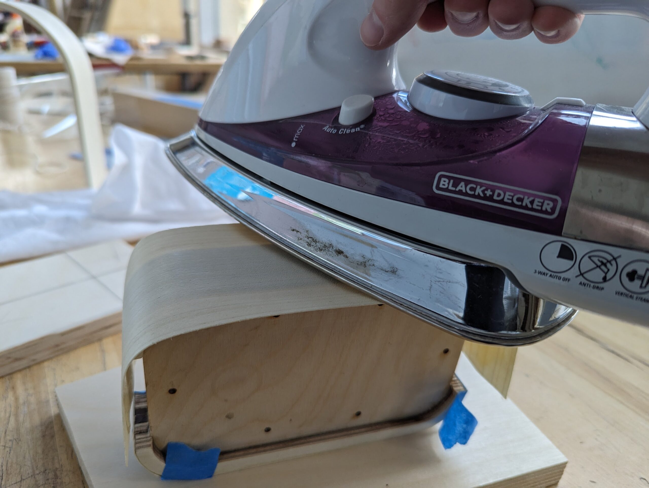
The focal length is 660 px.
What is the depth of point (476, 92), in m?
0.312
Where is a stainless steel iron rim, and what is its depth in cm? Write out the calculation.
Location: (347, 280)
Opposite edges: (165, 150), (535, 341)
Size in the image = sqrt((535 - 165)**2 + (341 - 150)**2) = 416 px
True size ~ 18.9 cm
Distance = focal length * true size / size in the image = 660 * 18.9 / 416 = 30.0 cm
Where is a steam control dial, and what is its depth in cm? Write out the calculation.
Location: (466, 96)
Opposite edges: (411, 91), (533, 103)
Size in the image = sqrt((533 - 411)**2 + (103 - 91)**2) = 123 px
True size ~ 5.9 cm
Distance = focal length * true size / size in the image = 660 * 5.9 / 123 = 31.7 cm
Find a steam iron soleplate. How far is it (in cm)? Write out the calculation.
Location: (375, 255)
Opposite edges: (167, 152), (550, 333)
Size in the image = sqrt((550 - 167)**2 + (333 - 152)**2) = 424 px
True size ~ 19.2 cm
Distance = focal length * true size / size in the image = 660 * 19.2 / 424 = 29.9 cm
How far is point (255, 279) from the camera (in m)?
0.307
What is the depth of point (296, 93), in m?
0.356
